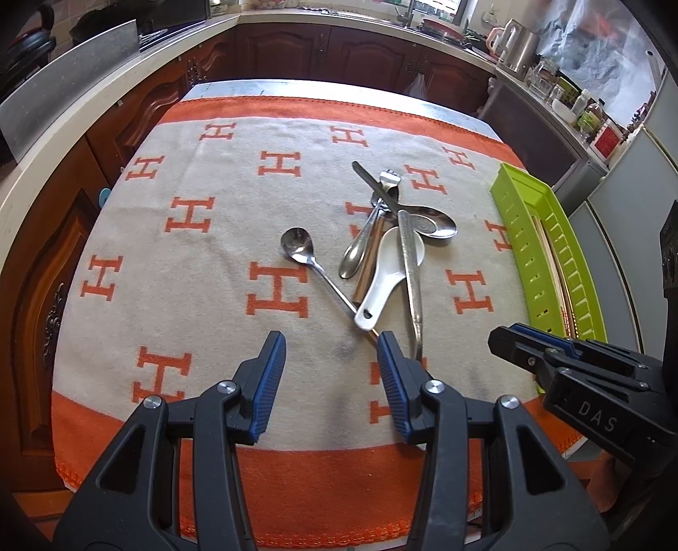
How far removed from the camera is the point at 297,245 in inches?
8.18

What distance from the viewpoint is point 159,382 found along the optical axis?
143mm

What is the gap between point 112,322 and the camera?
15.4cm

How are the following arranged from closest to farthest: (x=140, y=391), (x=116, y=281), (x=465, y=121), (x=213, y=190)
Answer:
1. (x=140, y=391)
2. (x=116, y=281)
3. (x=213, y=190)
4. (x=465, y=121)

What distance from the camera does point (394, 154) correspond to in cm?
31.2

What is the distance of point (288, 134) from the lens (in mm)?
300

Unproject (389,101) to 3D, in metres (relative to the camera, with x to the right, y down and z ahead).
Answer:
(0.108, -0.308, 0.411)

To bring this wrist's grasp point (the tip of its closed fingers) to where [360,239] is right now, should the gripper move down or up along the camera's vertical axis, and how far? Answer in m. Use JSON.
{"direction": "up", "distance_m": 0.058}

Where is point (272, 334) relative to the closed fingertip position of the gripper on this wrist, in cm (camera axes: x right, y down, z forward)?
(-2.7, -0.4, -1.6)

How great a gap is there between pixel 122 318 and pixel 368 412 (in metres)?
0.205

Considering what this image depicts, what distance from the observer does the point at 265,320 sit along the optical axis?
18.2cm

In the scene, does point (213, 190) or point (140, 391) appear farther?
point (213, 190)

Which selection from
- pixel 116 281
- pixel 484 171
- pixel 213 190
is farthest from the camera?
pixel 484 171

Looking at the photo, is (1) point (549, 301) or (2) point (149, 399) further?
(1) point (549, 301)

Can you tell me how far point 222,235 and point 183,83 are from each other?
54.7cm

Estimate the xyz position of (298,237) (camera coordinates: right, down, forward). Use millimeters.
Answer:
(-27, -24, 212)

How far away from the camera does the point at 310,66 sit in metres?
0.804

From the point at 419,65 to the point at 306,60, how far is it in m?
0.458

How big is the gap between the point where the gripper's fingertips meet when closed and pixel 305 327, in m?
0.058

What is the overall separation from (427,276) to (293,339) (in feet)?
0.423

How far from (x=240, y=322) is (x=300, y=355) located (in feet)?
0.163

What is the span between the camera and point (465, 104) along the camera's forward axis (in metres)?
0.924

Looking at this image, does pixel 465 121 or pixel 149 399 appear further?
pixel 465 121

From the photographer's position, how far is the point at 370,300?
17.3cm

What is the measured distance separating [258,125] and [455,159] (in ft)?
0.950

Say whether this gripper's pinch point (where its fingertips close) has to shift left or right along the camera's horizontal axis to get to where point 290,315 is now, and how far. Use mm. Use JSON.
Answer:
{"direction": "left", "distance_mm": 31}

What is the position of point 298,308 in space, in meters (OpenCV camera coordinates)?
(-0.025, 0.031, 0.191)
